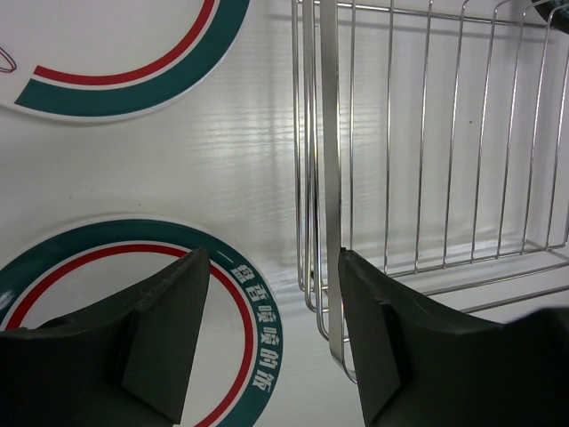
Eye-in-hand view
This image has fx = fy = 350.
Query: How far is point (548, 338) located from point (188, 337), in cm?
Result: 10
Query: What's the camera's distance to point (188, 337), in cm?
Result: 11
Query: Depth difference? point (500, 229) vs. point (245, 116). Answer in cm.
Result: 9
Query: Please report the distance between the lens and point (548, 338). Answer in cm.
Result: 3
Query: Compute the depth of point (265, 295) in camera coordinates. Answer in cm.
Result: 26
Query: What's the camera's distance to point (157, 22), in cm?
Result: 21
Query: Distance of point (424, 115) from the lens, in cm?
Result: 28
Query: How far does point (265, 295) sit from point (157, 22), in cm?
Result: 19
